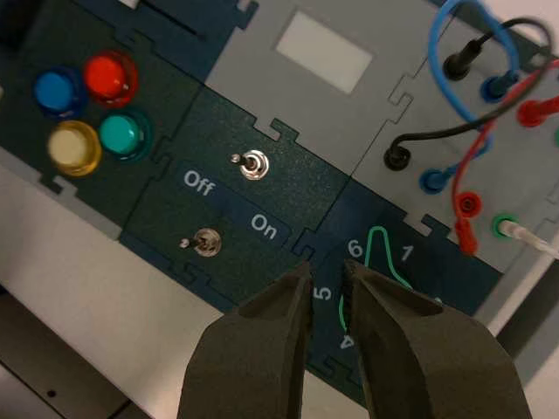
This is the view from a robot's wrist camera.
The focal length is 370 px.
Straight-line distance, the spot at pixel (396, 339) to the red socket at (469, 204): 13.9 cm.
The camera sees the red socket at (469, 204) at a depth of 19.2 cm.
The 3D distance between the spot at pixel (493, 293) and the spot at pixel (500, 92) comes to 10.7 cm.
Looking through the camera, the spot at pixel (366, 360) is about 11.2 cm away.
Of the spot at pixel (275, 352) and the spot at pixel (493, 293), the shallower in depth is the spot at pixel (275, 352).
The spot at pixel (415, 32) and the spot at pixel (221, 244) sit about 15.9 cm from each other.
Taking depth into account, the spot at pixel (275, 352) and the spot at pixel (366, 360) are 5.0 cm apart.
